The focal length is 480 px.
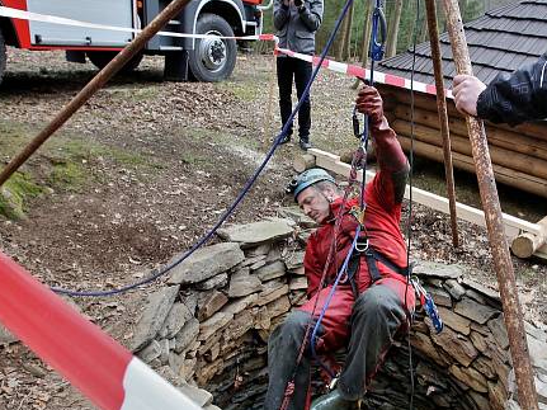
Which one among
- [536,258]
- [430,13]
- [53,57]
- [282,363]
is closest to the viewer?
[430,13]

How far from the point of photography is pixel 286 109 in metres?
6.02

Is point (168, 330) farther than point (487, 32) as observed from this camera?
No

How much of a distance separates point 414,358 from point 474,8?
16.3 meters

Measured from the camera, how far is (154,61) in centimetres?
1078

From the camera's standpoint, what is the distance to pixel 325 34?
1821 cm

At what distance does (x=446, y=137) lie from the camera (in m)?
2.65

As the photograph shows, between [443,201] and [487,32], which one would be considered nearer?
[443,201]

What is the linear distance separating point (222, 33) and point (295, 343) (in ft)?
22.4

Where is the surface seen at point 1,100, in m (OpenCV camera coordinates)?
(-2.91, -1.12, 5.97)

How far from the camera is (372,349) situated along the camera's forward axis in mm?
2362

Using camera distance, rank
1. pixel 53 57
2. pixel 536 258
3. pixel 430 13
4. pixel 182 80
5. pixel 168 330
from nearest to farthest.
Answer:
pixel 430 13
pixel 168 330
pixel 536 258
pixel 182 80
pixel 53 57

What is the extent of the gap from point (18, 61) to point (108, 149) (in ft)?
16.5

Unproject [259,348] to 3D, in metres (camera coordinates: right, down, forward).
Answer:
(-0.10, 1.31, 4.34)

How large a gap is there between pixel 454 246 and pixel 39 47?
517cm

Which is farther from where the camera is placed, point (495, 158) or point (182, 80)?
point (182, 80)

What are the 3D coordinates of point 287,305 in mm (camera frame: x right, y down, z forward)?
(148, 923, 4363)

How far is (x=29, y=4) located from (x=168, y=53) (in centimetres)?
234

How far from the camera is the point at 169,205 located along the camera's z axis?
4.33 meters

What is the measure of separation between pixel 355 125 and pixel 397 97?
3604mm

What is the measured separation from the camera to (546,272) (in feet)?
12.7

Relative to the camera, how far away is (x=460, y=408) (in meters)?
3.97

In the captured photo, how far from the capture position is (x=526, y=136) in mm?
4905
